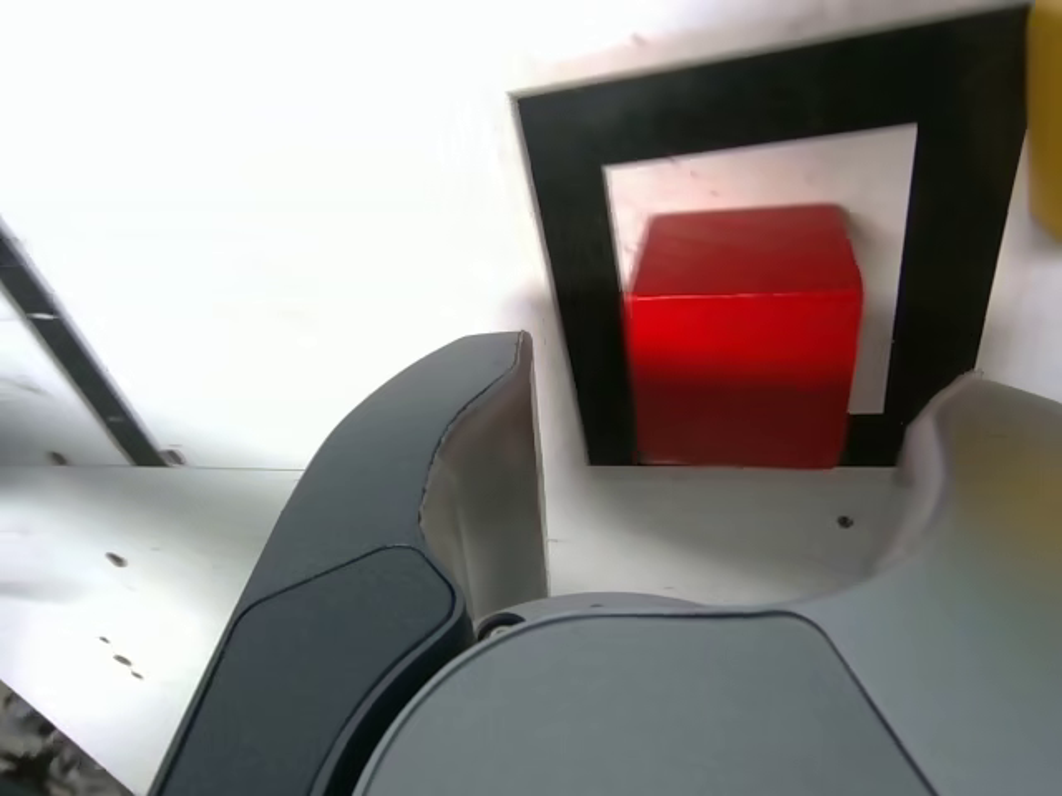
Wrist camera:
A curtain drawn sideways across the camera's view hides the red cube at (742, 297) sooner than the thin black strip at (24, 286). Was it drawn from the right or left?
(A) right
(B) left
(A)
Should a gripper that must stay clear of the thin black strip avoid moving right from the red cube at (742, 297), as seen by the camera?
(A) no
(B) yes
(A)
